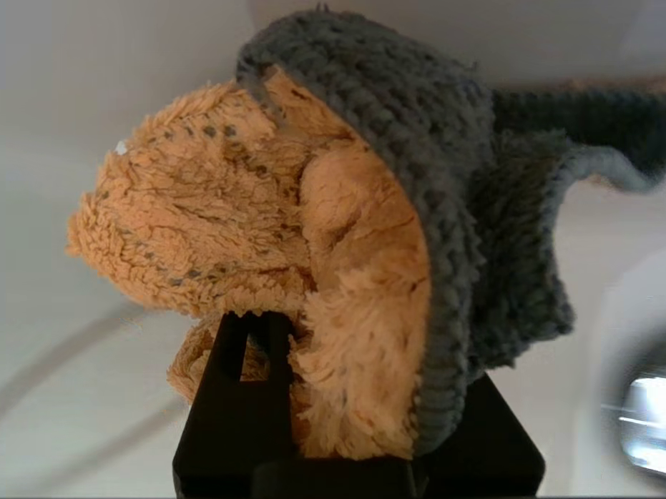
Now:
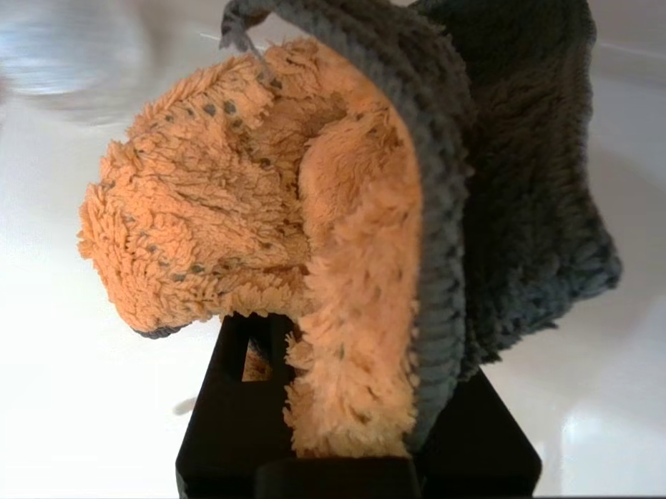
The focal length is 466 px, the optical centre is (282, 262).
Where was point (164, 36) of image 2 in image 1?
out of view
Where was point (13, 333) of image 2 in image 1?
out of view
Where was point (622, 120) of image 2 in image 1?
out of view
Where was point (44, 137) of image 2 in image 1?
out of view
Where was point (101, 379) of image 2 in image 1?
out of view
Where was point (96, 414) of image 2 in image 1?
out of view
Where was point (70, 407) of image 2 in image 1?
out of view
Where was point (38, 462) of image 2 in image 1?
out of view
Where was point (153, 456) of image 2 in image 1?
out of view
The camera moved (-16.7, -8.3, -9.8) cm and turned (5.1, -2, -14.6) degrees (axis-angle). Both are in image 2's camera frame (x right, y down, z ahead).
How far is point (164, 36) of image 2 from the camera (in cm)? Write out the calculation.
Same point in image 1: out of view, so can't triangulate
Depth by eye ≈ 28.9 cm
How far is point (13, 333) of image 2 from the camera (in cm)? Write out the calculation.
Same point in image 1: out of view, so can't triangulate
Depth by eye ≈ 28.6 cm
